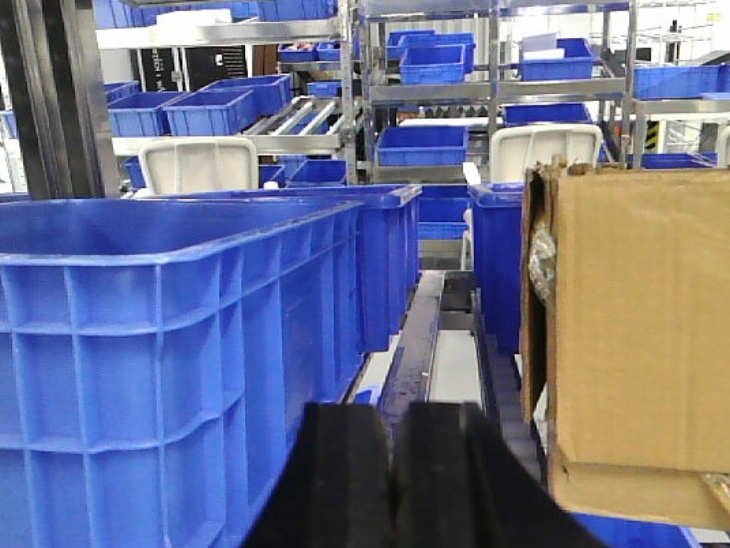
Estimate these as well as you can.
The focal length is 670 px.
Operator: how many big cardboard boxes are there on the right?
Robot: just one
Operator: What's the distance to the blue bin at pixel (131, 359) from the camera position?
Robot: Around 10.6 inches
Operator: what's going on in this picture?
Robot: a dark gripper points down an aisle between large blue plastic bins and a worn cardboard box, with metal racks full of more blue bins in the background.
